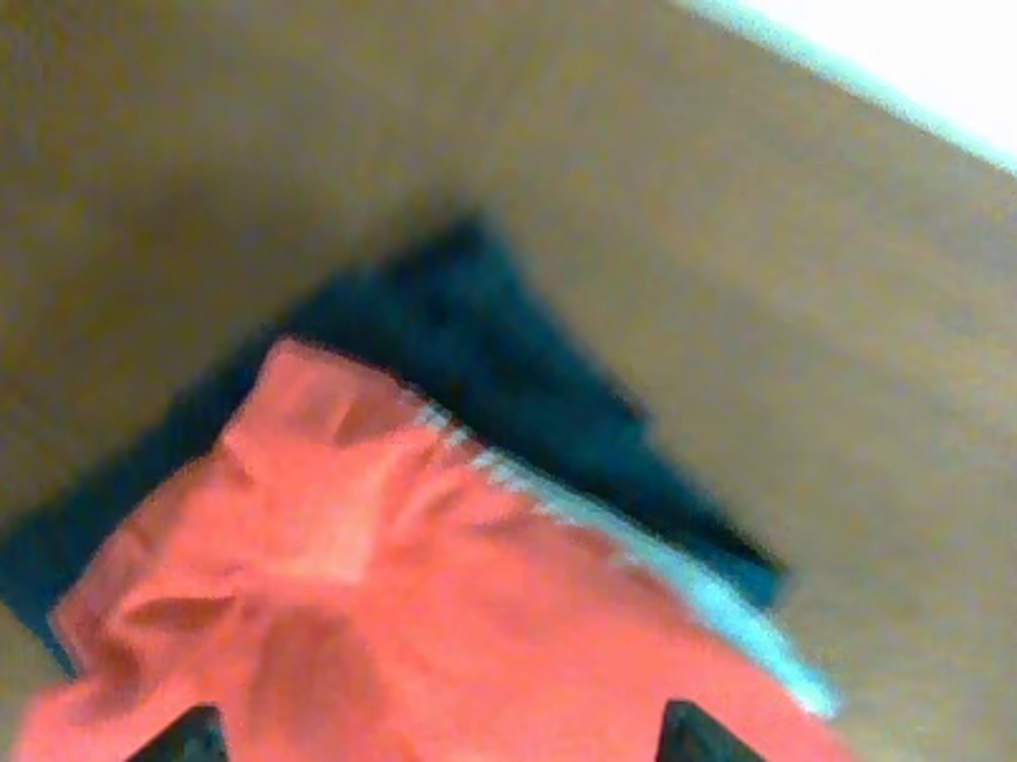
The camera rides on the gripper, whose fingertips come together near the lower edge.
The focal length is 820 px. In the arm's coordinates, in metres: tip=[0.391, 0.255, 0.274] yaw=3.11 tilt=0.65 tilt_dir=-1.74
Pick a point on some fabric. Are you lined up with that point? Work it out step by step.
Fabric: at (432, 652)
Going straight down, the gripper lands at: (389, 660)
Error right in the picture ≈ 0.012 m
Error up in the picture ≈ 0.003 m
Picture right, in the arm's axes = (cos(yaw), sin(yaw)) = (cos(3.11), sin(3.11)) = (-1.000, 0.032)
Picture up, in the arm's axes = (-sin(yaw), cos(yaw)) = (-0.032, -1.000)
Move = error right × picture right + error up × picture up = 0.012 × (-1.000, 0.032) + 0.003 × (-0.032, -1.000) = (-0.012, -0.003) m
Goal = tip + move = (0.391, 0.255) + (-0.012, -0.003) = (0.379, 0.252) m
Distance to move = √((-0.012)² + (-0.003)²) = 0.012 m
Lined up (within 0.02 m)? 0.012 < 0.02, so yes
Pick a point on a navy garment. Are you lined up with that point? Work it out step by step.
Navy garment: at (432, 316)
Going straight down, the gripper lands at: (389, 660)
Error right in the picture ≈ 0.019 m
Error up in the picture ≈ 0.146 m
Picture right, in the arm's axes = (cos(yaw), sin(yaw)) = (cos(3.11), sin(3.11)) = (-1.000, 0.032)
Picture up, in the arm's axes = (-sin(yaw), cos(yaw)) = (-0.032, -1.000)
Move = error right × picture right + error up × picture up = 0.019 × (-1.000, 0.032) + 0.146 × (-0.032, -1.000) = (-0.024, -0.145) m
Goal = tip + move = (0.391, 0.255) + (-0.024, -0.145) = (0.367, 0.110) m
Distance to move = √((-0.024)² + (-0.145)²) = 0.147 m
Lined up (within 0.02 m)? 0.147 ≥ 0.02, so no
